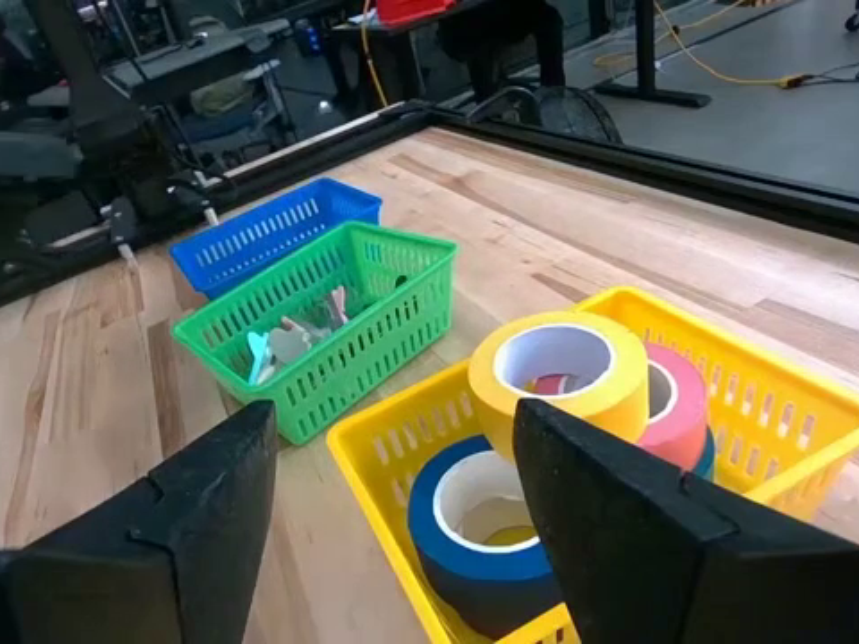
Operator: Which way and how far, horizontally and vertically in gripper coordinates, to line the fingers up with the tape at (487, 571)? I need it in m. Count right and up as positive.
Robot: (0.031, -0.075)
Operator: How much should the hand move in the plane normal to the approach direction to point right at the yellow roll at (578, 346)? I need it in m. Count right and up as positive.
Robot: (0.076, -0.029)
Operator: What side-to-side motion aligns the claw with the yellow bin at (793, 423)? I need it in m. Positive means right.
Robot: 0.143
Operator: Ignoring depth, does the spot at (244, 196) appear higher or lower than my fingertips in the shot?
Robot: higher
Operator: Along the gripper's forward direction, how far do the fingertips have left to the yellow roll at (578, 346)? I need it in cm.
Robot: 10.5
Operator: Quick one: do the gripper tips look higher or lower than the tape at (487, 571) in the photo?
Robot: higher
